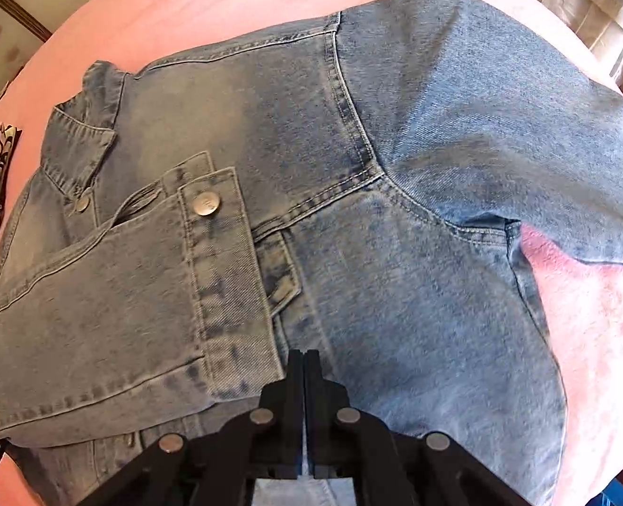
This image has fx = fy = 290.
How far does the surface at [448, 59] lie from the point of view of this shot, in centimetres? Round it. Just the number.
13

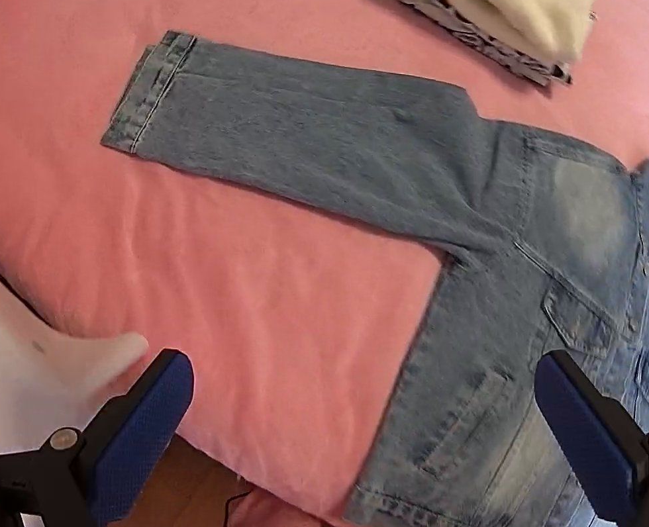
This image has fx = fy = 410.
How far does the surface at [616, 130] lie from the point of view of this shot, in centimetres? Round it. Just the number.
51

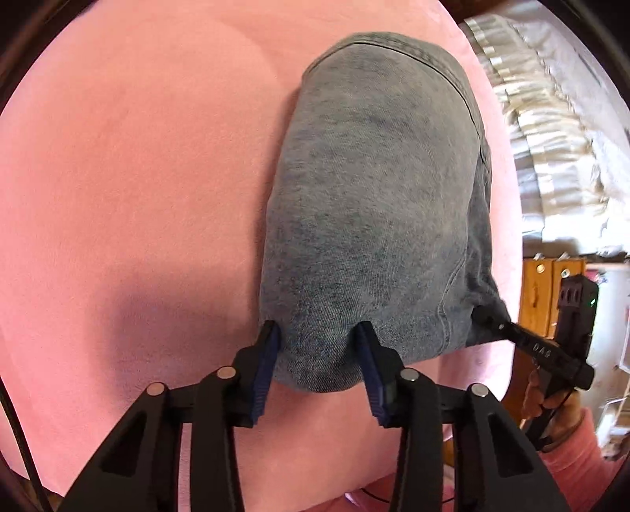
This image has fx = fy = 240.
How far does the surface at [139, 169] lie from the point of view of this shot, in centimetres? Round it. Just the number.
10

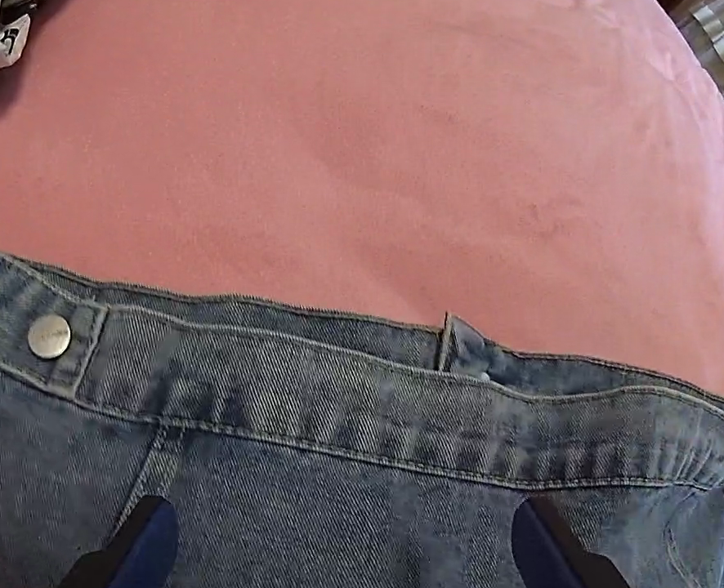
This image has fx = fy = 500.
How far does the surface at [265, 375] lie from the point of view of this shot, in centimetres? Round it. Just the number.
18

